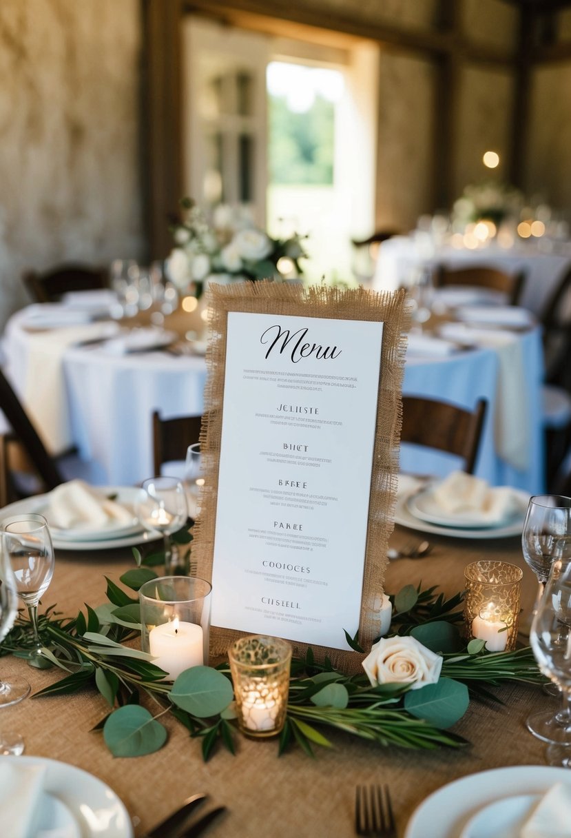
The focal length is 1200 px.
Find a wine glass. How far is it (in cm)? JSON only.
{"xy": [162, 511], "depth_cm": 138.3}
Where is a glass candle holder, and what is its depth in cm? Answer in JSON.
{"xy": [175, 621], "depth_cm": 111.2}
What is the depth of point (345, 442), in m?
1.115
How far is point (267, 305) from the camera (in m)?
1.154
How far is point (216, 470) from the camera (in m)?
1.170
